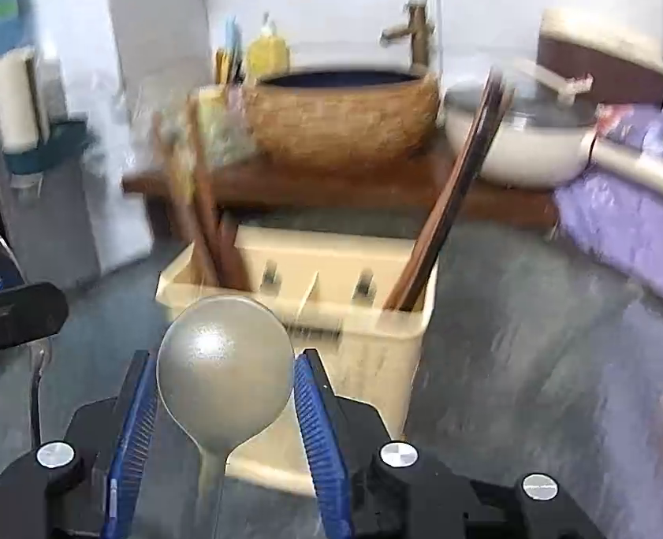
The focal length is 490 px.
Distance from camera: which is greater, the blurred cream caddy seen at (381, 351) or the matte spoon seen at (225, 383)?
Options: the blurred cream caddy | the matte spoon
the blurred cream caddy
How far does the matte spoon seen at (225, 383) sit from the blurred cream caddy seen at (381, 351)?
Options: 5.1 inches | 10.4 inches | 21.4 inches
5.1 inches
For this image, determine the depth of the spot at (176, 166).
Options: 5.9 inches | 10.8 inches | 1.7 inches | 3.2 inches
10.8 inches
